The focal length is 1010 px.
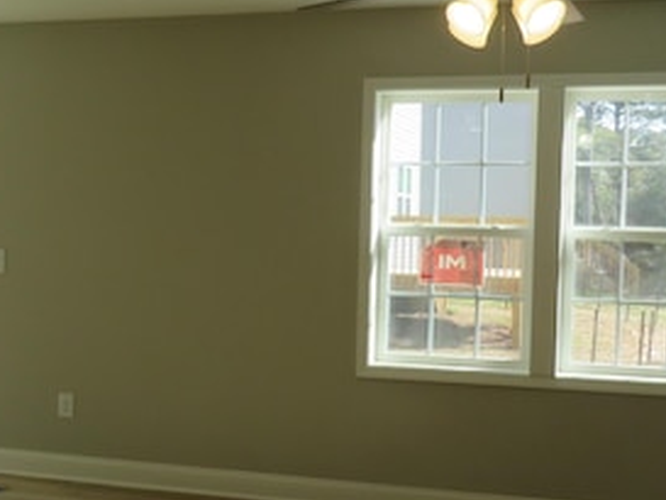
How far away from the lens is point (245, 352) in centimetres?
514

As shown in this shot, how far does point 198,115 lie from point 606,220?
2071mm

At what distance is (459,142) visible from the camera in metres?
5.00

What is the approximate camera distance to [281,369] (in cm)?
509

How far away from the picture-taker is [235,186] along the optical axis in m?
5.13

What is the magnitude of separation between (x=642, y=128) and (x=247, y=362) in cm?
221

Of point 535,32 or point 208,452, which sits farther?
point 208,452

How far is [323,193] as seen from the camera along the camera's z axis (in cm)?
503

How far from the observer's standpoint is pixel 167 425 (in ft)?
17.2

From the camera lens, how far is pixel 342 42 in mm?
4994

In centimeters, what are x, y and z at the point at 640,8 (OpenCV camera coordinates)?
(138, -109, 469)

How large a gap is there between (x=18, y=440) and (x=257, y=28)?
8.42 feet

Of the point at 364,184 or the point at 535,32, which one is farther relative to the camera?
the point at 364,184

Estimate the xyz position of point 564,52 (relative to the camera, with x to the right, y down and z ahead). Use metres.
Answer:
(1.07, -0.91, 4.77)

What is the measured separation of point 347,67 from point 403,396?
1.63 meters

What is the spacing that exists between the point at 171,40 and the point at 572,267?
7.55 ft

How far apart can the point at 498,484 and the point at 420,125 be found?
178 centimetres

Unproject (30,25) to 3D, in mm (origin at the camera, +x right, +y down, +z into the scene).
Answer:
(-1630, -1208, 5399)

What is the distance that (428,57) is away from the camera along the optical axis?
4.91 m

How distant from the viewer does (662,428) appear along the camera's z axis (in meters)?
4.70
